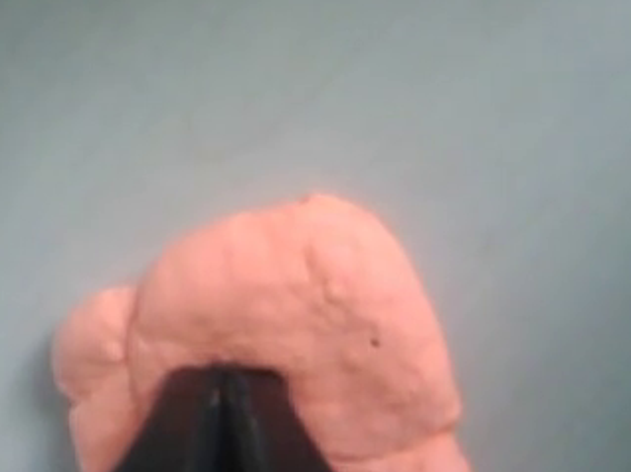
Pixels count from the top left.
The distance between the lens and the point at (473,151) is 11.0 cm.
Along the camera's viewing axis, the point at (446,245) is 11.2 cm out.
The distance from the camera to the point at (556,20) is 10.7 cm.
The point at (558,332) lies at roughly 11.4 cm from the camera.
The depth of the point at (626,376) is 11.5 cm.
The camera sees the point at (420,269) at a depth of 11.3 cm.
